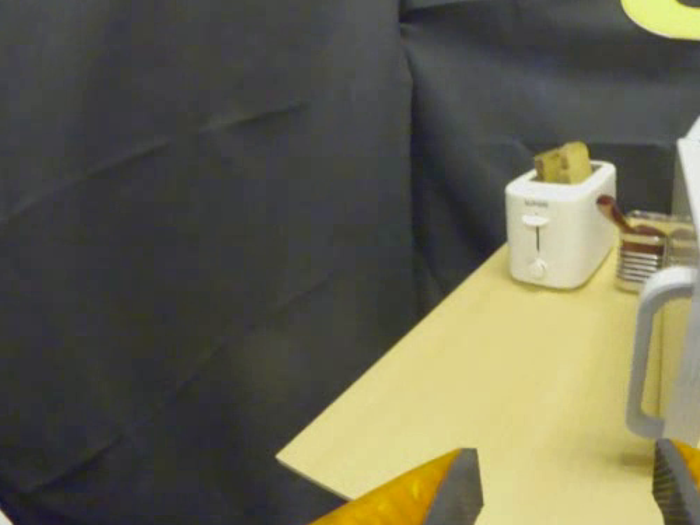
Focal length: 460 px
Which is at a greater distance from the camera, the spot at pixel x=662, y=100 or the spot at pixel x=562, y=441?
the spot at pixel x=662, y=100

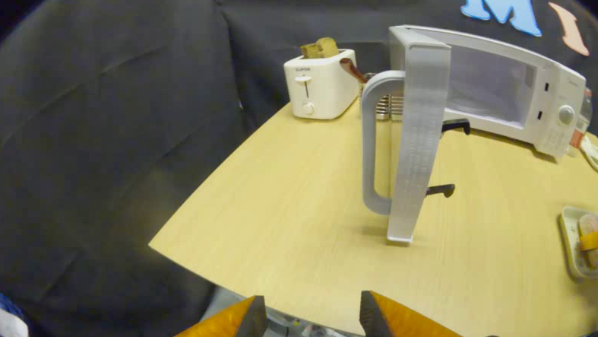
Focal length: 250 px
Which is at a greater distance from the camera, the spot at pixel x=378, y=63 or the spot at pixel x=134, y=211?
the spot at pixel x=378, y=63

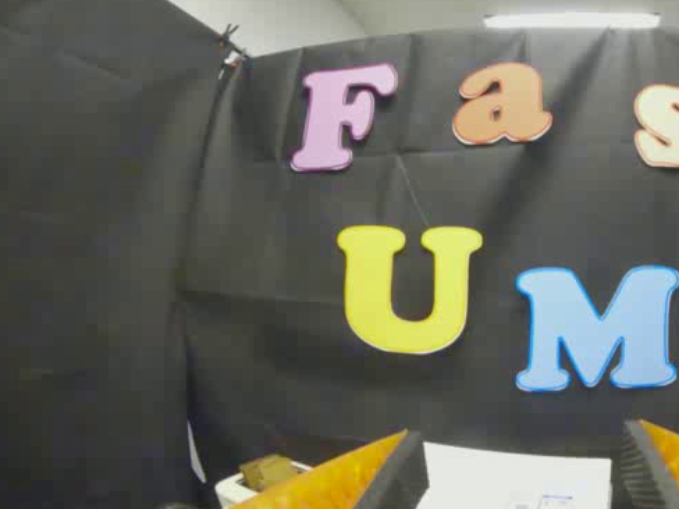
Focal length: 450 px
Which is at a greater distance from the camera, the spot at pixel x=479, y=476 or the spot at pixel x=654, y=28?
the spot at pixel x=654, y=28

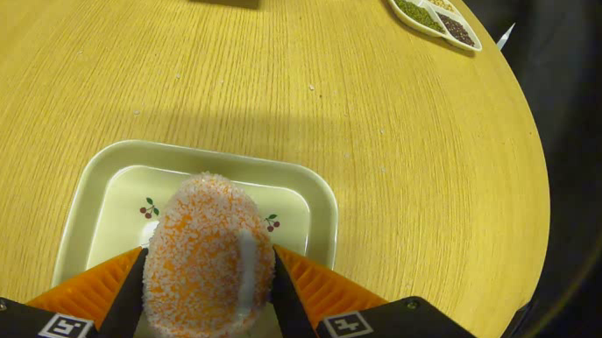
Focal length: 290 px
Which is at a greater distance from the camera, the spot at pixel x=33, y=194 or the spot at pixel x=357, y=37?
the spot at pixel x=357, y=37

